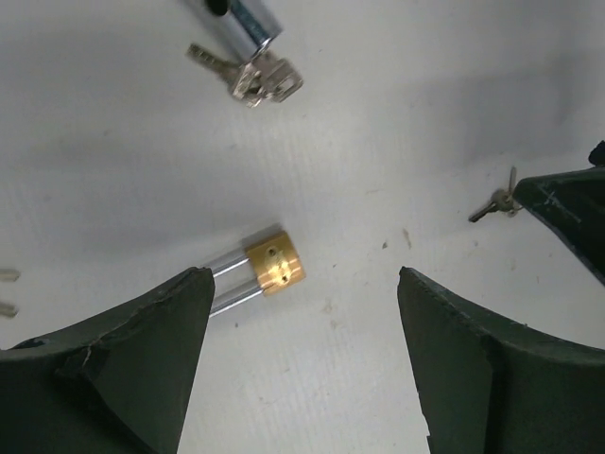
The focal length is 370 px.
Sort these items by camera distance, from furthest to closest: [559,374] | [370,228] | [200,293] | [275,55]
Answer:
[370,228]
[275,55]
[200,293]
[559,374]

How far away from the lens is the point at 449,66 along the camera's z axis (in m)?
0.218

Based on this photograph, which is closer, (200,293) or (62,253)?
(200,293)

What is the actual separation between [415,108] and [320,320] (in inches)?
5.55

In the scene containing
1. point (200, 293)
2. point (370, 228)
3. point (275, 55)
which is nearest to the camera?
point (200, 293)

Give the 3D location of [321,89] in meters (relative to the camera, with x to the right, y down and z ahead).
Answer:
(0.010, -0.076, 0.199)

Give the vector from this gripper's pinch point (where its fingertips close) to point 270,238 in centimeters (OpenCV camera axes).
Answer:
(-1.8, -1.4, 5.7)

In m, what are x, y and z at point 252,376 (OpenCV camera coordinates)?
(-0.031, 0.091, 0.230)

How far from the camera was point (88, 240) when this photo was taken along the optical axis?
183 millimetres

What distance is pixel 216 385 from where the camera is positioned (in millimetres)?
224

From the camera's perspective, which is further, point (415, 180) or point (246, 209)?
point (415, 180)

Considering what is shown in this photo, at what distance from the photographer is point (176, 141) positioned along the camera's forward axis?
7.24 inches

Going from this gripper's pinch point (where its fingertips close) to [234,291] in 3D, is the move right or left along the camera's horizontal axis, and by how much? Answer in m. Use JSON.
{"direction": "left", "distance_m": 0.039}

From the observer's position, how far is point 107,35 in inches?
6.48

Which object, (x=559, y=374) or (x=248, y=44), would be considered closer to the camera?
(x=559, y=374)

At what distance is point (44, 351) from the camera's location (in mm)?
65

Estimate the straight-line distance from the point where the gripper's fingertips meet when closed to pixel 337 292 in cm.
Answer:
8.9

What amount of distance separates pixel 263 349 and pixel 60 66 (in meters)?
0.180

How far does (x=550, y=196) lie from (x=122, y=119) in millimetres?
210

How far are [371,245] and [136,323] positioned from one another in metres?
0.166

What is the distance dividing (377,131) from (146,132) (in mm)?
125

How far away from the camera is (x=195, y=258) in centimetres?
20.1

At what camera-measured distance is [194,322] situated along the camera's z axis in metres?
0.130

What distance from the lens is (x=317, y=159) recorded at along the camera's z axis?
0.208 metres

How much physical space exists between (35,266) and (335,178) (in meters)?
0.160

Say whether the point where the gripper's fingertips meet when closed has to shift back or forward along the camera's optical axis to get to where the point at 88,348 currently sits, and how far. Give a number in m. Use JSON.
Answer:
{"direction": "back", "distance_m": 0.079}

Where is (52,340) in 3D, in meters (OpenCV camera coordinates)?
(-0.052, 0.023, 0.076)
